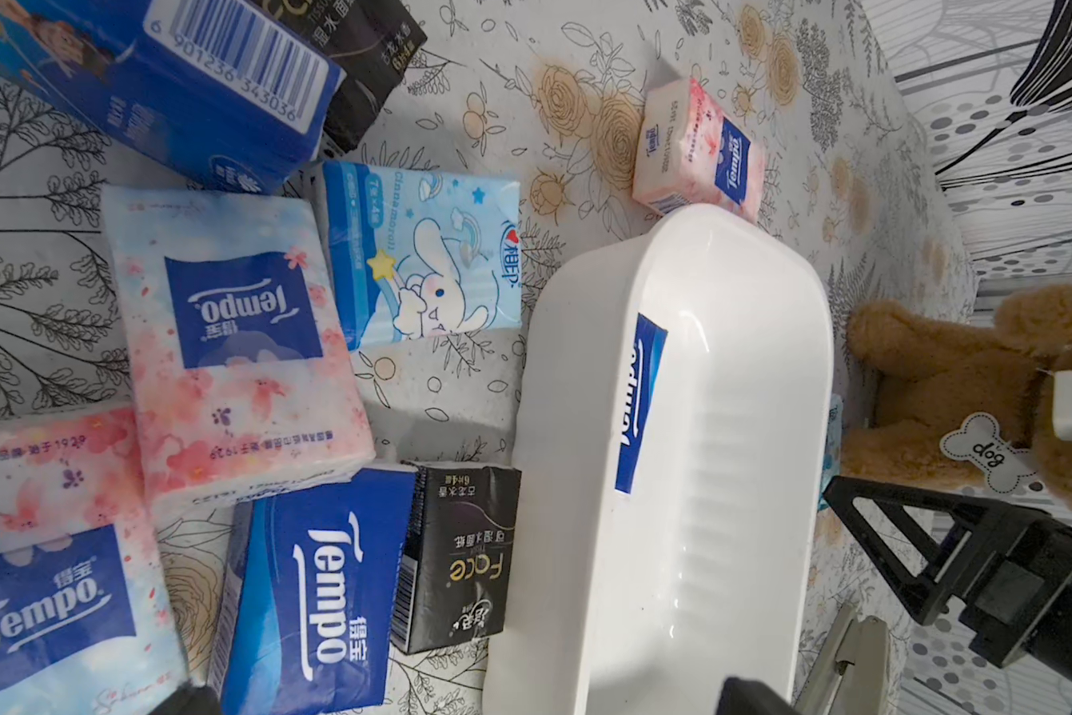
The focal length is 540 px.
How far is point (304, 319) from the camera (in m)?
0.14
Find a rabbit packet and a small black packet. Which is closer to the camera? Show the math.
Rabbit packet: pixel (420, 239), depth ~ 17.0 cm
Small black packet: pixel (452, 579), depth ~ 19.3 cm
Depths: 17.0 < 19.3
Answer: rabbit packet
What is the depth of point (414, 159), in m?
0.20
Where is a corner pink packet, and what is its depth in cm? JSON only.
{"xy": [698, 159], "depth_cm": 25.0}
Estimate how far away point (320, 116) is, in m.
0.13
